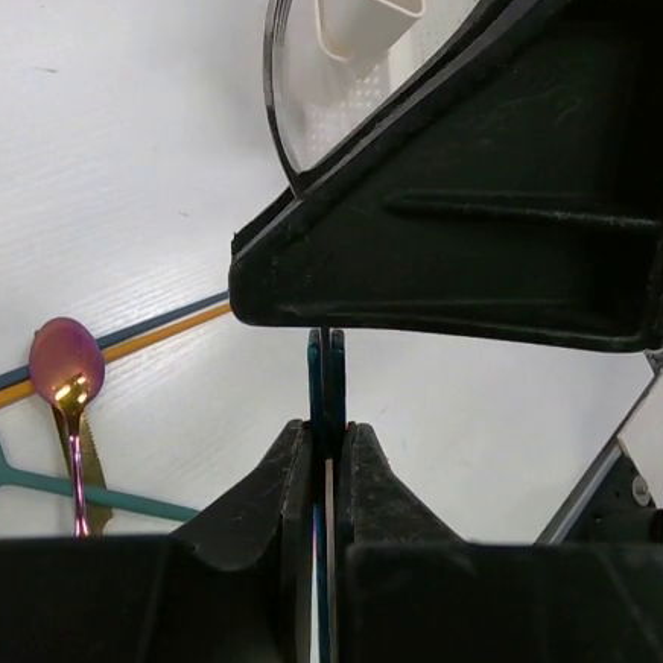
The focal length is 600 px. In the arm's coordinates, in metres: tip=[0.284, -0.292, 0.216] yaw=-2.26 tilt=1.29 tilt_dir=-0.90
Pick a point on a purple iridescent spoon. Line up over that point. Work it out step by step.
Purple iridescent spoon: at (66, 364)
Where the gripper would land: (119, 505)
Error right in the picture ≈ -0.037 m
Error up in the picture ≈ 0.065 m
Picture right, in the arm's axes = (cos(yaw), sin(yaw)) = (cos(-2.26), sin(-2.26)) = (-0.636, -0.772)
Picture up, in the arm's axes = (-sin(yaw), cos(yaw)) = (0.772, -0.636)
Move = error right * picture right + error up * picture up = -0.037 * (-0.636, -0.772) + 0.065 * (0.772, -0.636) = (0.074, -0.013) m
Target = tip + move = (0.284, -0.292) + (0.074, -0.013) = (0.358, -0.305) m
Distance to move = sqrt(0.074^2 + (-0.013)^2) = 0.075 m
Lined up before the move (within 0.02 m)? 0.075 >= 0.02, so no
